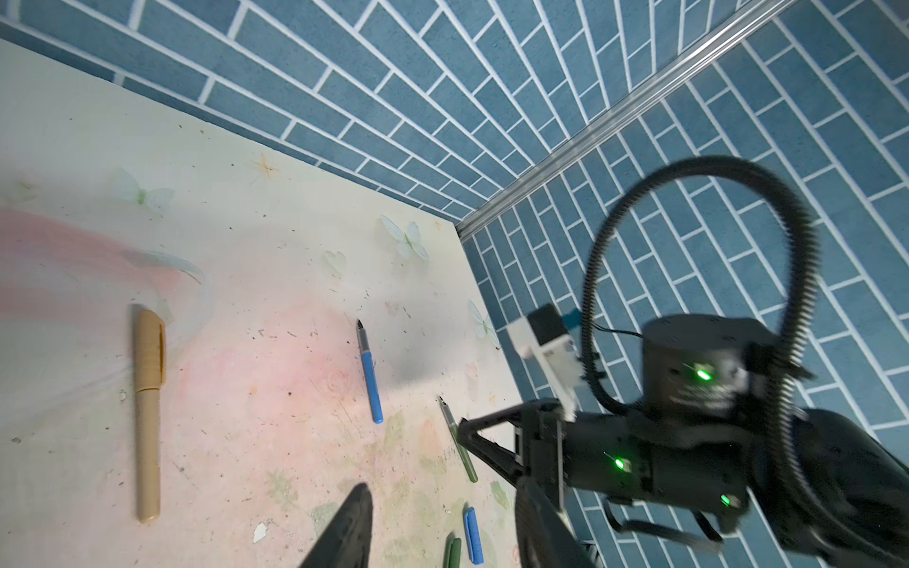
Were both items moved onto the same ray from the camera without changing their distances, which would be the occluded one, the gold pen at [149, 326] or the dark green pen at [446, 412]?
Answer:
The dark green pen.
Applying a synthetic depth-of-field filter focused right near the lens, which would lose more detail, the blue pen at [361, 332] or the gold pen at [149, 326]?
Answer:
The blue pen.
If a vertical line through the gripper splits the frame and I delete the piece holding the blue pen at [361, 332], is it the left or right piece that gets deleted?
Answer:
Left.
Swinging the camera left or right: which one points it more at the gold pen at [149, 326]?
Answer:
Left.
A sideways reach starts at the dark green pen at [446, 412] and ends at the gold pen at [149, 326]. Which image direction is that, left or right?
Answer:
Left.
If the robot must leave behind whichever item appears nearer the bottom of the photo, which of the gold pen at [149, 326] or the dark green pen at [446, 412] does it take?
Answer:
The gold pen.
